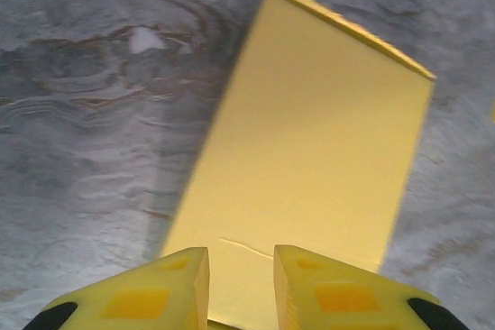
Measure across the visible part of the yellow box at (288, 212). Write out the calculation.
Physical span ≈ 19.9 cm
Opposite edges: (242, 329), (362, 28)
Apparent span = √((362 - 242)² + (329 - 28)²) = 324 px
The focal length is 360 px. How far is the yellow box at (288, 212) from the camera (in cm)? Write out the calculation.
Distance = focal length · physical span / apparent span = 360 · 19.9 / 324 = 22.1 cm
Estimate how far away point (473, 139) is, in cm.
29.0
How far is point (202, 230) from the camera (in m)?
0.190
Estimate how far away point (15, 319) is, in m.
0.191
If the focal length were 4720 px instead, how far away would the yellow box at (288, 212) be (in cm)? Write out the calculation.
Distance = focal length · physical span / apparent span = 4720 · 19.9 / 324 = 289.9 cm
